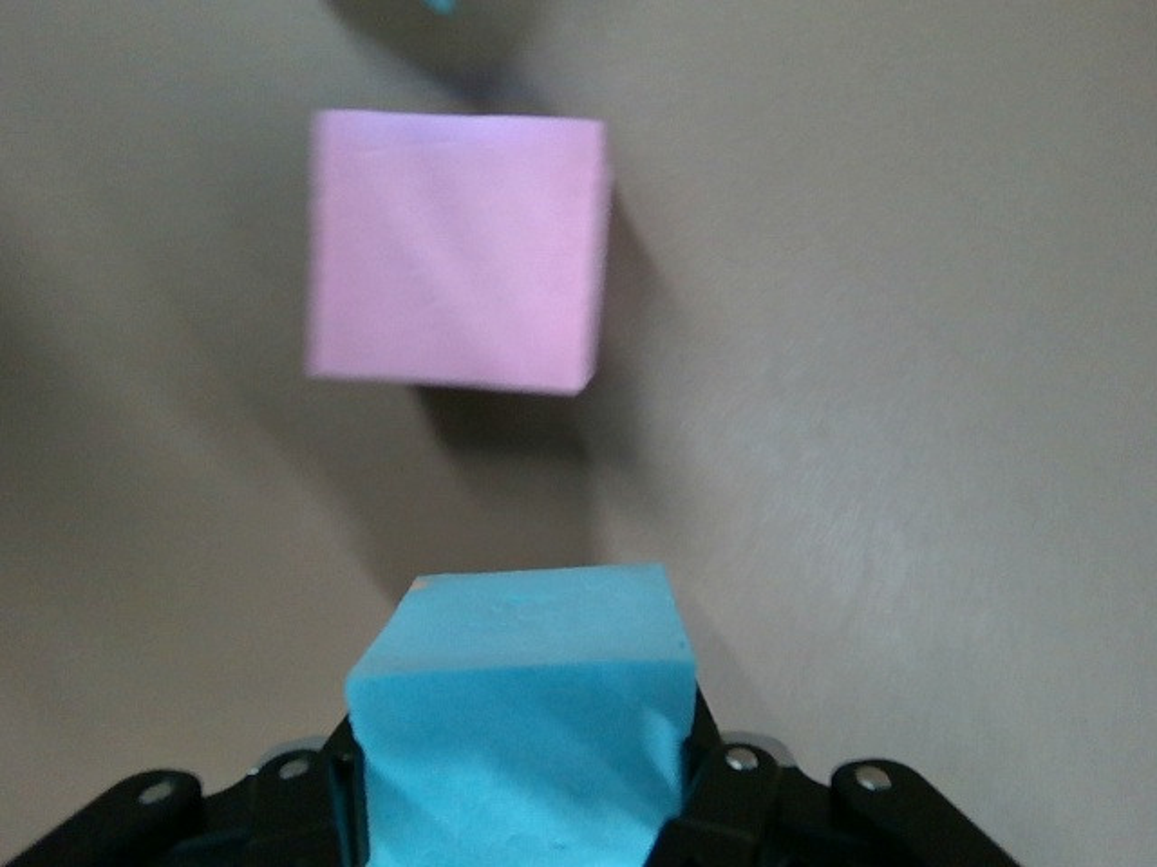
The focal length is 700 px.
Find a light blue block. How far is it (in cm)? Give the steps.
Pixel: (525, 699)
Edge pixels: (351, 716), (691, 716)
Size in the image = 691 - 351 = 340 px
Actual size ≈ 6.0 cm
Depth = focal length · actual size / size in the image = 700 · 6.0 / 340 = 12.4 cm
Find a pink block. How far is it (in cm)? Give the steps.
Pixel: (460, 226)
Edge pixels: (453, 384), (463, 116)
Size in the image = √((463 - 453)² + (384 - 116)²) = 268 px
Actual size ≈ 5.8 cm
Depth = focal length · actual size / size in the image = 700 · 5.8 / 268 = 15.1 cm
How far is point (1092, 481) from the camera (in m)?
0.210
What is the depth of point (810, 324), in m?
0.209
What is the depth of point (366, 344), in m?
0.161
